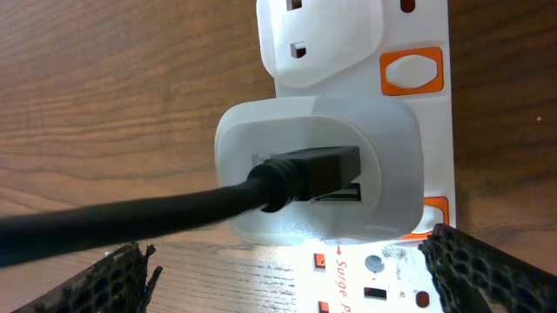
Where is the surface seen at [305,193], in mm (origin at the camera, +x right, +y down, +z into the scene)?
(5, 7, 51)

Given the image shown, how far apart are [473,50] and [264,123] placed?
91mm

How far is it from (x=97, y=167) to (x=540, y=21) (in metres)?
0.263

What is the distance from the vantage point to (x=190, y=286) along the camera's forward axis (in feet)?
0.622

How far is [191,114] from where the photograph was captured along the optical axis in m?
0.170

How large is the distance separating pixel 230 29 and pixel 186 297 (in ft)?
0.573

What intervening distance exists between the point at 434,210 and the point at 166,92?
0.516 ft

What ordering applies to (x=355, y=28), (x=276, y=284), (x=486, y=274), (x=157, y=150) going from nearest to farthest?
(x=486, y=274) → (x=355, y=28) → (x=276, y=284) → (x=157, y=150)

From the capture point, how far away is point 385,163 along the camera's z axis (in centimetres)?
7.4

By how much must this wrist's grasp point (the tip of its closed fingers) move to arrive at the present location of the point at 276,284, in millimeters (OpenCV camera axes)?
(0, 39, 66)

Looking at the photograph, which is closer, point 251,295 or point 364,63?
point 364,63

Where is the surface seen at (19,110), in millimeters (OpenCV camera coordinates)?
(-224, -39, 244)

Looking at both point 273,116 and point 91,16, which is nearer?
point 273,116

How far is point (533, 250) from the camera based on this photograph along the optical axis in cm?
11.1

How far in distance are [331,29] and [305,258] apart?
9.4cm

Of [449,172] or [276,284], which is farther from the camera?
[276,284]

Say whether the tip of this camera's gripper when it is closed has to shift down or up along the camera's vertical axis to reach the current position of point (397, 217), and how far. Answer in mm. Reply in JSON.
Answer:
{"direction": "up", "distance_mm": 18}

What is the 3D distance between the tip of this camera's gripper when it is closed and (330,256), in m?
0.034

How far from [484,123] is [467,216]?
0.040 m

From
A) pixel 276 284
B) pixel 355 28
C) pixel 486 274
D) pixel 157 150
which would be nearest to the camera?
pixel 486 274

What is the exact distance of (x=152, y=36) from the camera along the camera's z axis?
6.84 inches

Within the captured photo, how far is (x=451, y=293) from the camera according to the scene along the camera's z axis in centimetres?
7.3

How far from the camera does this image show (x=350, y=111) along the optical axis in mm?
79

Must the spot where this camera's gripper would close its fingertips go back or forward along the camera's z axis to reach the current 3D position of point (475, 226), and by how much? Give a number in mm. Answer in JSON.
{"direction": "forward", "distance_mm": 23}

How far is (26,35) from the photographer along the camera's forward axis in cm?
22.6

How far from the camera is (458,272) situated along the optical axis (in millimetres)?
72

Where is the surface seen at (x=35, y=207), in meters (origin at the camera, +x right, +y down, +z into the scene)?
(-0.219, 0.048, 0.255)
